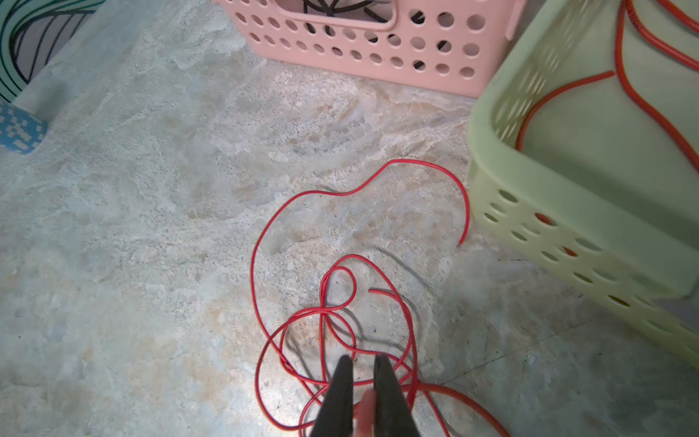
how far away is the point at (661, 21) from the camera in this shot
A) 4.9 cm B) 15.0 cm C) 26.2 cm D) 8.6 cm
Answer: B) 15.0 cm
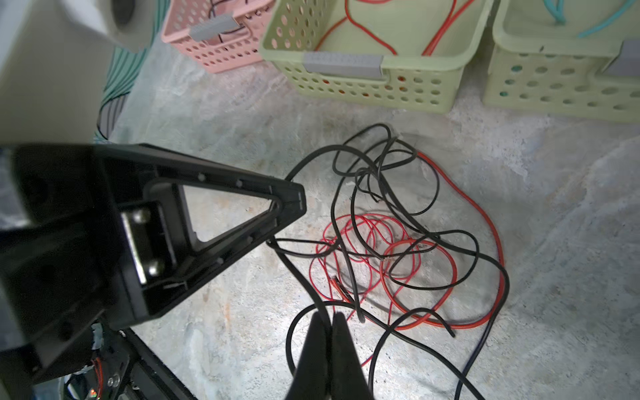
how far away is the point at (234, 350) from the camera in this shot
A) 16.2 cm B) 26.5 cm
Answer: B) 26.5 cm
